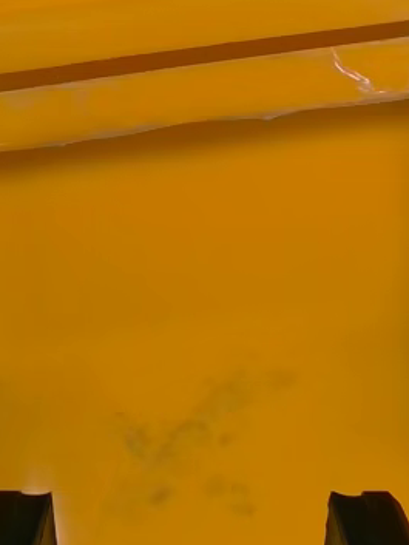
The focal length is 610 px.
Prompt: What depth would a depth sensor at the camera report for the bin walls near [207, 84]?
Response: 0.158m or so.

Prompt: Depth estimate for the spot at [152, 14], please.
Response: Estimated at 0.152m.

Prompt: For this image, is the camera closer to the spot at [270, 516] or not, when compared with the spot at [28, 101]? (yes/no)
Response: No

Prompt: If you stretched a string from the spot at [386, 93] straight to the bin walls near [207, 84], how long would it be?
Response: ~0.048m

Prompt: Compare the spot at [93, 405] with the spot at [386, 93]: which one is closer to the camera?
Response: The closer one is the spot at [386, 93].

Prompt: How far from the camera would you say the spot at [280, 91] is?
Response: That's 0.159m.

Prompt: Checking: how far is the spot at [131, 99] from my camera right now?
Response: Looks like 0.158m.

